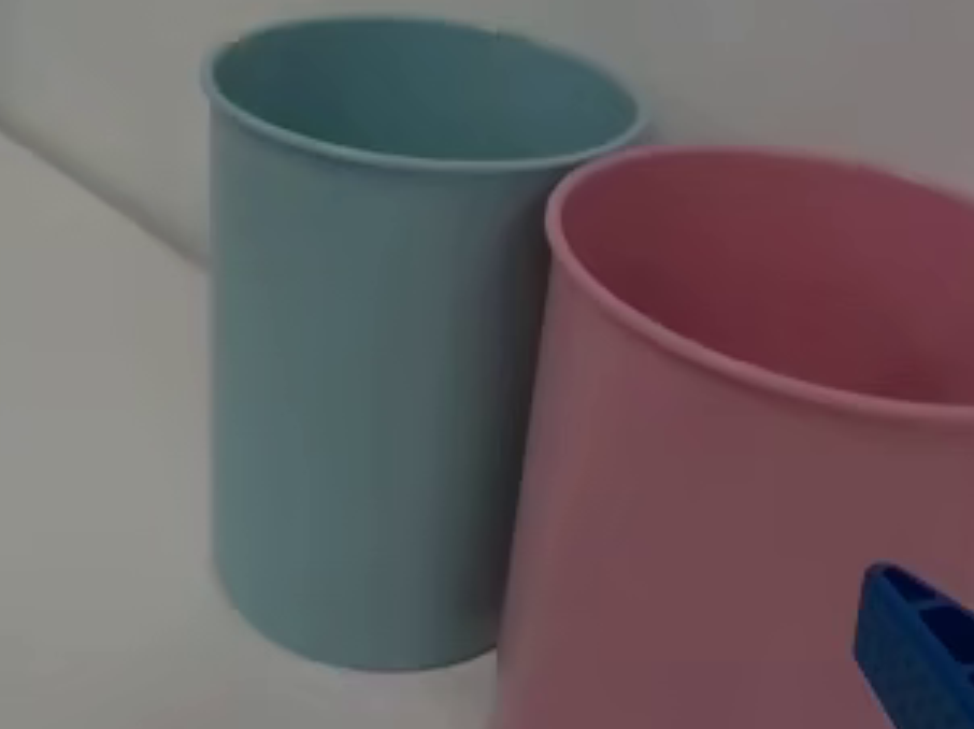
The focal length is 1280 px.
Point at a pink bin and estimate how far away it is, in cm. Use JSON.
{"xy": [817, 572], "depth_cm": 32.0}
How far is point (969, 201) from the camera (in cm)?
40.7
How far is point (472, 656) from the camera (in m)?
0.512
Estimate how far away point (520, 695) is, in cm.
41.3
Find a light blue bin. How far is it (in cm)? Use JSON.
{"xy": [398, 330], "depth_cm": 42.8}
